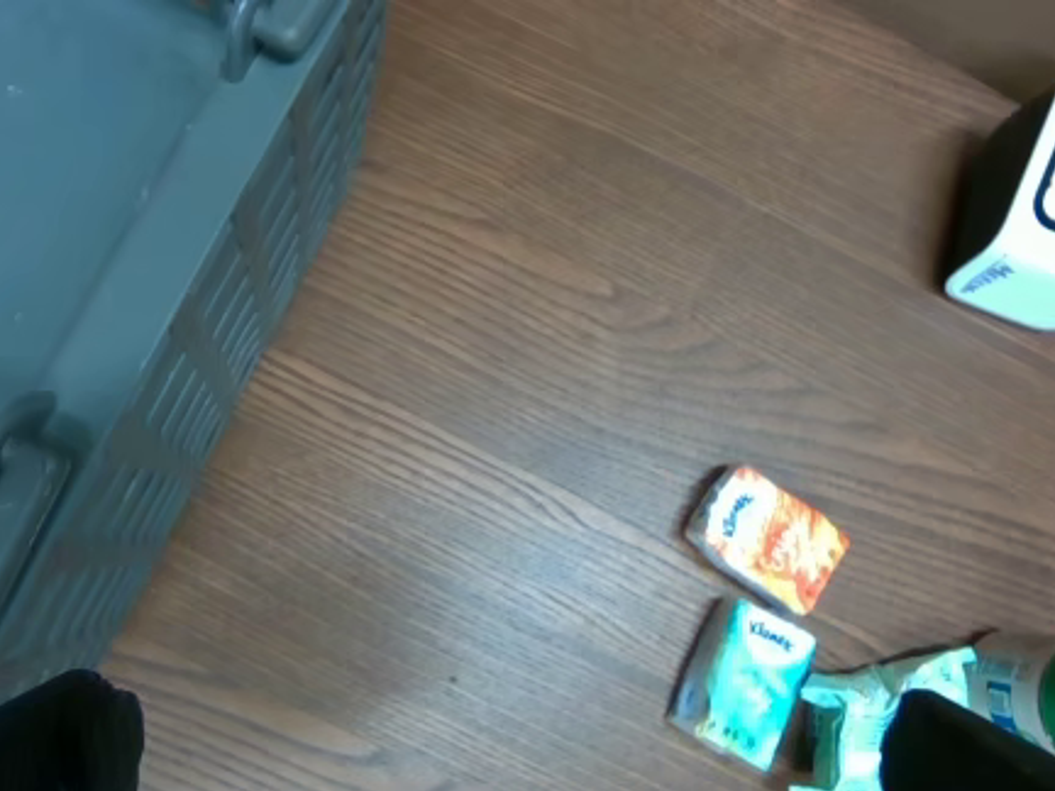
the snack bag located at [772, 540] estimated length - 7.6 centimetres
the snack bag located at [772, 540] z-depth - 42.2 centimetres
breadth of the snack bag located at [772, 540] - 5.3 centimetres
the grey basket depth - 39.4 centimetres
